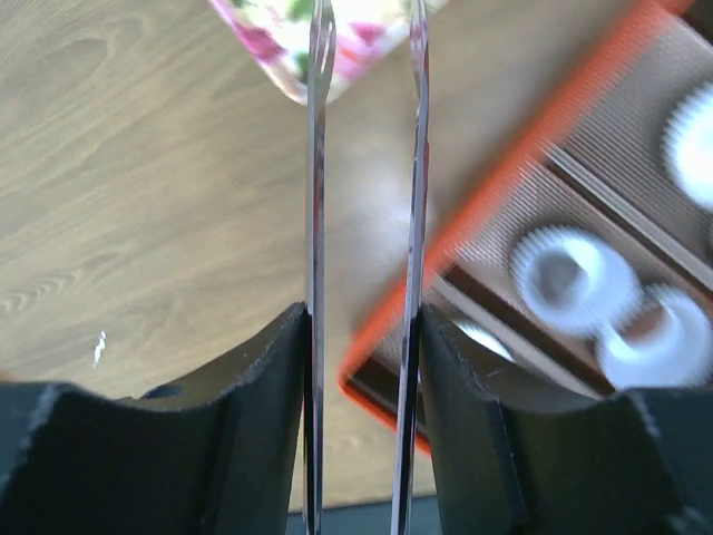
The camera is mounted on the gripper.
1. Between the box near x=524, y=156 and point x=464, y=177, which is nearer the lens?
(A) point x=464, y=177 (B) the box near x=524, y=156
(B)
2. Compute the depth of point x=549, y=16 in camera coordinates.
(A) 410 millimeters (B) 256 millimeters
(B)
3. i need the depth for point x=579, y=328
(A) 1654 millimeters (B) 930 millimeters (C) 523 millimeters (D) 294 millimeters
(D)
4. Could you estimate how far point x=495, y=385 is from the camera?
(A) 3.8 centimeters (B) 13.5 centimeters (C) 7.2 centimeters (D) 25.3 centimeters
(C)
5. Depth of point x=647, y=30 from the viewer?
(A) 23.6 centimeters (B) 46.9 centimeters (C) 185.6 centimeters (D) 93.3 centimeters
(A)
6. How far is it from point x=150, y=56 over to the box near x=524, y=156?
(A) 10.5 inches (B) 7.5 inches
(A)
